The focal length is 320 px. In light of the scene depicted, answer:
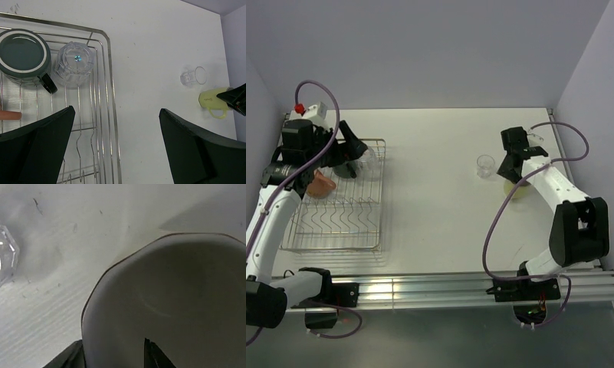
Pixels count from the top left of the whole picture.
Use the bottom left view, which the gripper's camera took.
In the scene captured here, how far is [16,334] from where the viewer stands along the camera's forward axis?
0.805 ft

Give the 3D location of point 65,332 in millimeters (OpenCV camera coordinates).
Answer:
(-44, 43, 243)

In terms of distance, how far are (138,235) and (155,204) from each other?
2.3 centimetres

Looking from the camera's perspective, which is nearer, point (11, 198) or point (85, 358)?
point (85, 358)

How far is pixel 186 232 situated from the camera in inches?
8.78

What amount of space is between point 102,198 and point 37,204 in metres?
0.045

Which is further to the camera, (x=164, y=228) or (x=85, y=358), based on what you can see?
(x=164, y=228)

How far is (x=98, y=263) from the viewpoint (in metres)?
0.231

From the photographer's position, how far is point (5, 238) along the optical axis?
232 mm

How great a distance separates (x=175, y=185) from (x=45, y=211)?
0.292 feet

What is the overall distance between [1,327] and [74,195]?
0.113 metres

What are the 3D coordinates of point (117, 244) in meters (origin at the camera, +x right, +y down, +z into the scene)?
(-0.004, -0.022, 0.228)

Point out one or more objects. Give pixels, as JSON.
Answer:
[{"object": "pale yellow-green cup", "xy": [210, 319]}]

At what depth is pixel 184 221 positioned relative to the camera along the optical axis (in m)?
0.222

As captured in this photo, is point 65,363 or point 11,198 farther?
point 11,198

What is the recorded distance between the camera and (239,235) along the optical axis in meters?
0.222

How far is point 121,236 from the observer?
0.744 feet

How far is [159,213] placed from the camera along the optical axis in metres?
0.222
